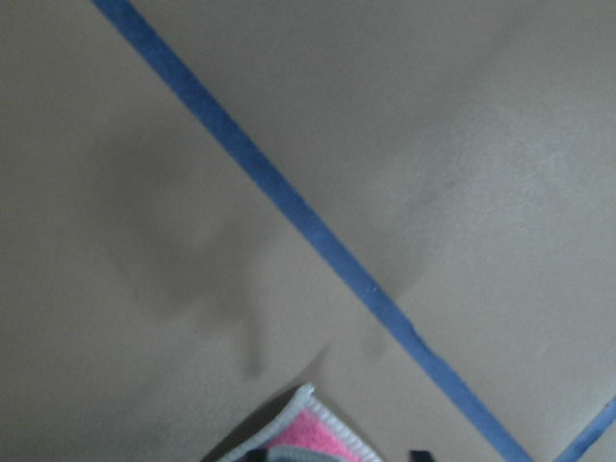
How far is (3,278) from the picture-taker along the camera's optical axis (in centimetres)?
16.7

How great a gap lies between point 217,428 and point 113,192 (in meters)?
0.105

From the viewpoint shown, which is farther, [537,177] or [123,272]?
[537,177]

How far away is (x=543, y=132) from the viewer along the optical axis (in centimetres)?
19.9

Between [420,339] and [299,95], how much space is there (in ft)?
0.384

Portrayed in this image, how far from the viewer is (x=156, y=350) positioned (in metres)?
0.180

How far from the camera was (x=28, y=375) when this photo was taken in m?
0.172

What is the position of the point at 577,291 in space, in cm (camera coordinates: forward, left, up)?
(21.2, -12.8, -2.7)

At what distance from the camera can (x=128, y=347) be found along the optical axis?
0.583 ft

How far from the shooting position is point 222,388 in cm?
18.6

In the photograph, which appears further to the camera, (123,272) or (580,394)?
(580,394)

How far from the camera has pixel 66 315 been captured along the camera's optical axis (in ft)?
0.565

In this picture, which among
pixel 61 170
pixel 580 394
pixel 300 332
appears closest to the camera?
pixel 61 170

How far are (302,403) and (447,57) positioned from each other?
15.8 centimetres

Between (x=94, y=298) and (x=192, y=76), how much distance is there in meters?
0.094

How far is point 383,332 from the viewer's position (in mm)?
196

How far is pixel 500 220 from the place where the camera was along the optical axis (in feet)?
0.658

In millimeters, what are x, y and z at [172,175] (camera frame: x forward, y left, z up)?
(173, 52, 22)

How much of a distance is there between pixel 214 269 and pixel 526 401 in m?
0.161

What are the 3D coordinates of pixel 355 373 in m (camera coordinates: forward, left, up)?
(0.196, -0.021, -0.061)

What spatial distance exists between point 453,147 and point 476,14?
56 millimetres

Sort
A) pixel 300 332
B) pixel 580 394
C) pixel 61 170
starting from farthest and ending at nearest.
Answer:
pixel 580 394 > pixel 300 332 > pixel 61 170

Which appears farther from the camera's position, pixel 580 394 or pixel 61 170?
pixel 580 394
